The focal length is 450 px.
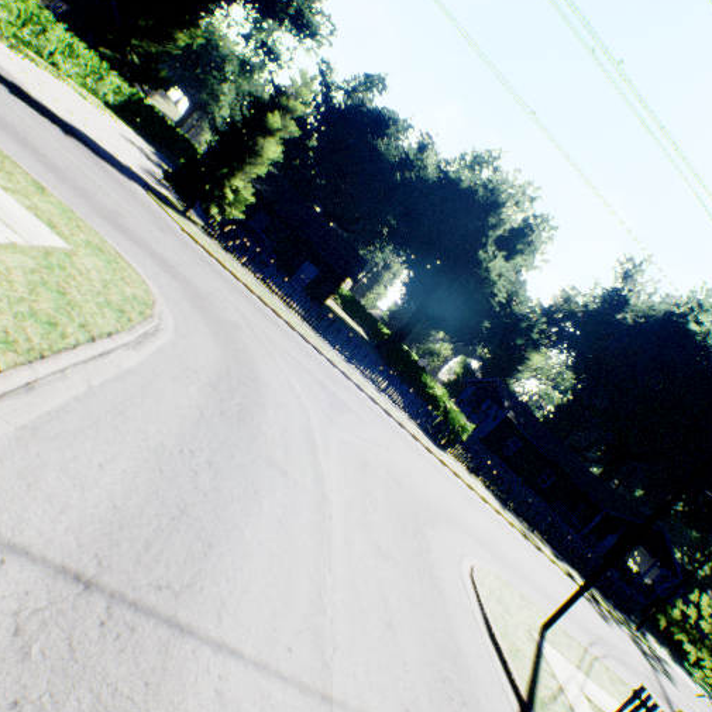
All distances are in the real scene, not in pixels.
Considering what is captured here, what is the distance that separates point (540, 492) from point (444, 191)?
96.7 feet

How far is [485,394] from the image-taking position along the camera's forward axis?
1799 inches

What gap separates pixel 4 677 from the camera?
294 cm

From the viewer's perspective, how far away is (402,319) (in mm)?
75262

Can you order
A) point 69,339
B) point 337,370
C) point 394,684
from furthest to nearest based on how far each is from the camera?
point 337,370, point 69,339, point 394,684

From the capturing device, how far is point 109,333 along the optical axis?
7061 millimetres

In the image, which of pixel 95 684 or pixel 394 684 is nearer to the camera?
pixel 95 684

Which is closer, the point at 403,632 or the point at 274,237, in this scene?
the point at 403,632

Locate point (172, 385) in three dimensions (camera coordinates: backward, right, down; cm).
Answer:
(-752, -292, 46)

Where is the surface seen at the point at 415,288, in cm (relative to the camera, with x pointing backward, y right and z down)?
(-5171, 698, -793)

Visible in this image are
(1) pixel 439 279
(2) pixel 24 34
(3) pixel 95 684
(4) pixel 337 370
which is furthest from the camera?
(1) pixel 439 279

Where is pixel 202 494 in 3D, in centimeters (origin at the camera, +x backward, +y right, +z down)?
(-579, -188, 170)

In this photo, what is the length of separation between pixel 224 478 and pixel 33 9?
3252 centimetres

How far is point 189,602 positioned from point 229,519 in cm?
146

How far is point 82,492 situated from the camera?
4.47m

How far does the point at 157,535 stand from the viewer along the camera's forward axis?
472 centimetres

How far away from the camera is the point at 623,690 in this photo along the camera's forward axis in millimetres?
13078

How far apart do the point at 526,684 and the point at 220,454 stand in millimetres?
6961

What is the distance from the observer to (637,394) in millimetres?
53215

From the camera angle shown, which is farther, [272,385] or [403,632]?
[272,385]

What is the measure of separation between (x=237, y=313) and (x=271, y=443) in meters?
7.03

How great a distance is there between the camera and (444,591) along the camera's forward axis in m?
9.16

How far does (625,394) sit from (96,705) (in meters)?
66.4
